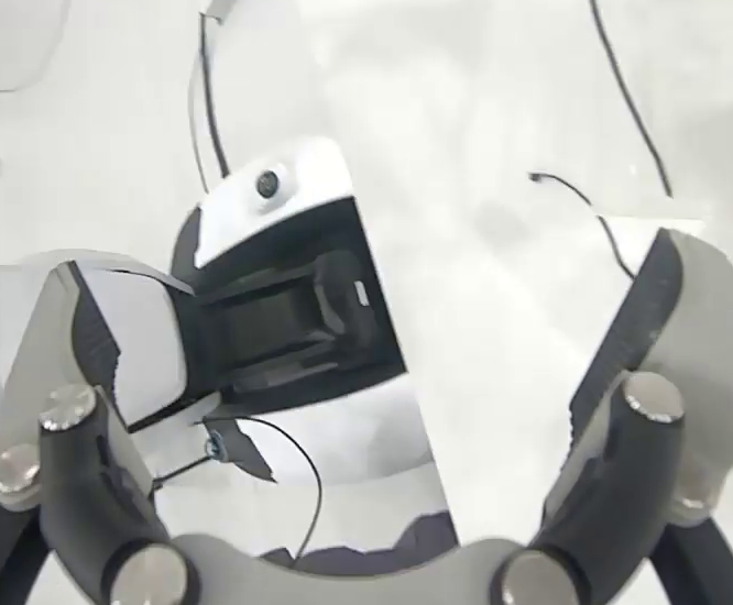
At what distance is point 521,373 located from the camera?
278 mm

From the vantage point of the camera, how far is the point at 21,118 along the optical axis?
2.51 metres

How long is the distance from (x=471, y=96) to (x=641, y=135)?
0.08 meters

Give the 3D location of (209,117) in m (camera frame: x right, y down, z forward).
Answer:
(-0.450, -0.555, 1.512)

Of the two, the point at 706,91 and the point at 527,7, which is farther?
the point at 527,7

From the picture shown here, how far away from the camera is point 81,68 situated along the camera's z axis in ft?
6.64

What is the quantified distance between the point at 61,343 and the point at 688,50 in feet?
0.78

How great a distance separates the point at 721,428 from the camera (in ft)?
0.26

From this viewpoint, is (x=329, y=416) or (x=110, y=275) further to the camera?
(x=329, y=416)

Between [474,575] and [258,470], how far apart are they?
39.89 inches

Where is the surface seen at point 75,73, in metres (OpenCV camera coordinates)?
(-1.223, -0.973, 2.067)

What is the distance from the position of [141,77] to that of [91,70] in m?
0.42

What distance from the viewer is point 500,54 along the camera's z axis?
0.818 ft

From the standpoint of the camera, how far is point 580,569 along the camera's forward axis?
0.07 meters

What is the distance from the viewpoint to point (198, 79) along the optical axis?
153.1 centimetres

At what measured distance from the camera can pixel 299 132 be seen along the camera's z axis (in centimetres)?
128.8

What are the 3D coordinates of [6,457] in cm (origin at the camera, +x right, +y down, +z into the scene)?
(-5.4, 2.4, 7.9)

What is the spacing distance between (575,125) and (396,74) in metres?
0.11

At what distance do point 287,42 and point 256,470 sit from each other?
1005mm

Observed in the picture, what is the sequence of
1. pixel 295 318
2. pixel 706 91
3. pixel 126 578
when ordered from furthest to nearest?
pixel 295 318 > pixel 706 91 > pixel 126 578

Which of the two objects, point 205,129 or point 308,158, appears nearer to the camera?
point 308,158

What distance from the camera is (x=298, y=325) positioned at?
35.61 inches

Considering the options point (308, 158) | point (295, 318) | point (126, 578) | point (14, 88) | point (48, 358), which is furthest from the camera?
point (14, 88)
